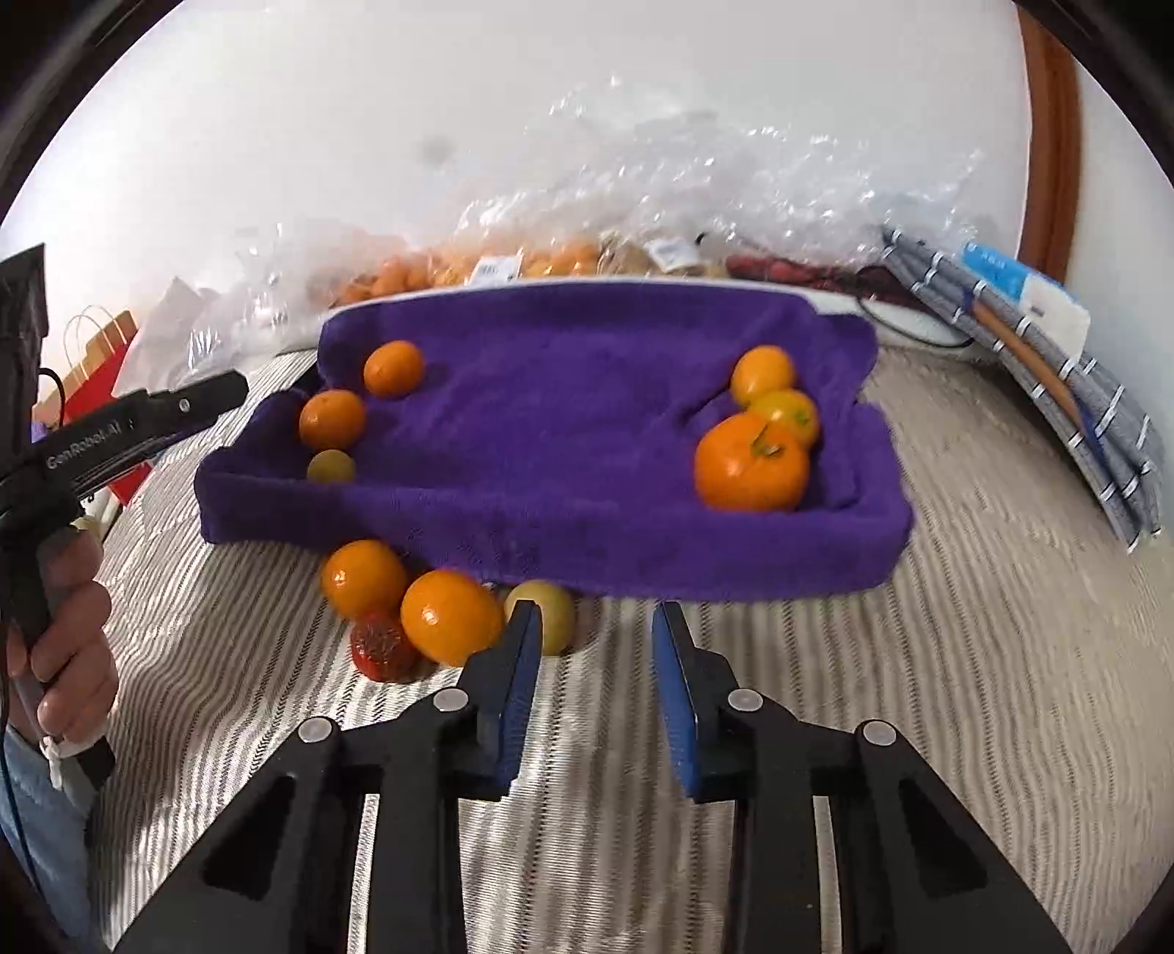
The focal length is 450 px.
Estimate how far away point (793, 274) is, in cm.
31.9
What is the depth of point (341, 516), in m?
0.167
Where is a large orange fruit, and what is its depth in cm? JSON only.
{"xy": [450, 617], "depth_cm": 13.5}
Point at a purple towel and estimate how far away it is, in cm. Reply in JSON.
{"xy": [540, 452], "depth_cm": 21.7}
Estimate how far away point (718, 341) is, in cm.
26.6
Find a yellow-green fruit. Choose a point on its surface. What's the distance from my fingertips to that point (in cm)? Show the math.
Where the fingertips would meet: pixel (599, 623), depth ≈ 12.9 cm
Yellow-green fruit: pixel (556, 604), depth ≈ 14.4 cm
Forward = object depth - fingertip depth = 14.4 - 12.9 = 1.5 cm
Right of the fingertips ≈ -1.4 cm
Down from the fingertips ≈ -0.2 cm
Total distance = √(forward² + right² + down²) = √(1.5² + (-1.4)² + (-0.2)²) = 2.1 cm
